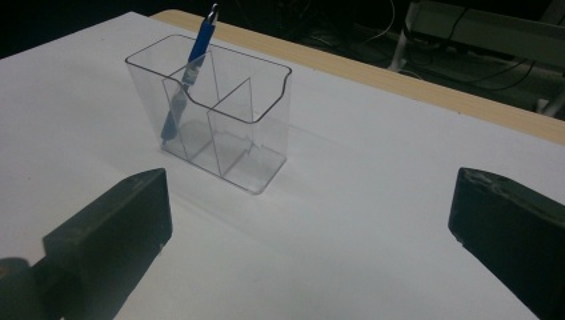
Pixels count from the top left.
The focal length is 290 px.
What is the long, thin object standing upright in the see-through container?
A pen
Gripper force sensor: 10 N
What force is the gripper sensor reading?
10 N
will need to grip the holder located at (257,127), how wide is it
0.134 metres
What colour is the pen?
Blue
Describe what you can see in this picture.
A clear divided container with a pen standing in it sits on a white surface on a table, with two dark gripper fingers in the foreground.
